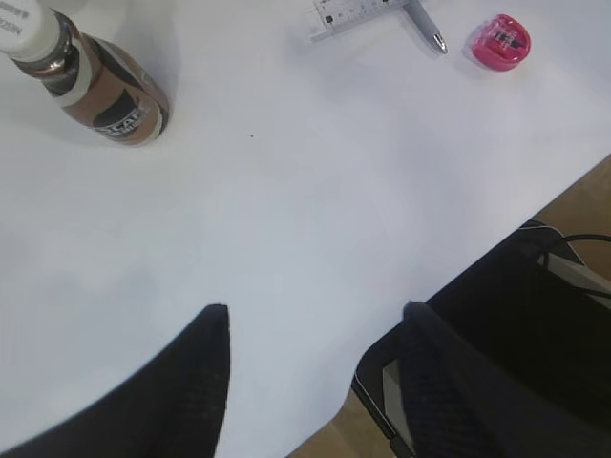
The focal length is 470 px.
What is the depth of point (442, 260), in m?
0.381
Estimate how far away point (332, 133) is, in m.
0.389
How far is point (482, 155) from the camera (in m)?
0.387
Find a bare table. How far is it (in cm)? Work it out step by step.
Pixel: (314, 220)
Edge pixels: (305, 43), (305, 438)
Size in the image = 438 - 43 = 395 px
Real size ≈ 32.1 cm
Depth = focal length × real size / size in the image = 470 × 32.1 / 395 = 38.2 cm
